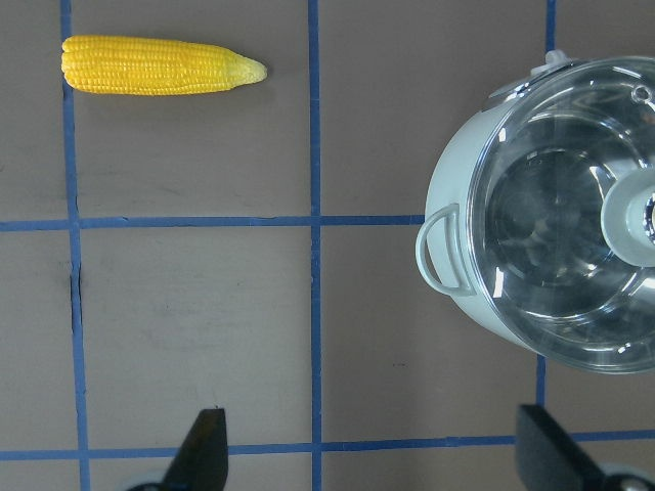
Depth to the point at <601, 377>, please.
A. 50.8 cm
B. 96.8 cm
A
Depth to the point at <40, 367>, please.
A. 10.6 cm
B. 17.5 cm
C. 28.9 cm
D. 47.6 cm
D
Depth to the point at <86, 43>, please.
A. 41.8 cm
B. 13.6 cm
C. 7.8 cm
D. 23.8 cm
A
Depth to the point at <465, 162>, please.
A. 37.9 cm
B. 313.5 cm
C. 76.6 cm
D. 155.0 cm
A
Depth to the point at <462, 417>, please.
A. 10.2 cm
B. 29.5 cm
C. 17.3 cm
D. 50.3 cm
D
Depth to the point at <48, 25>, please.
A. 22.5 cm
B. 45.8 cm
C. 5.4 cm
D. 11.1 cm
B
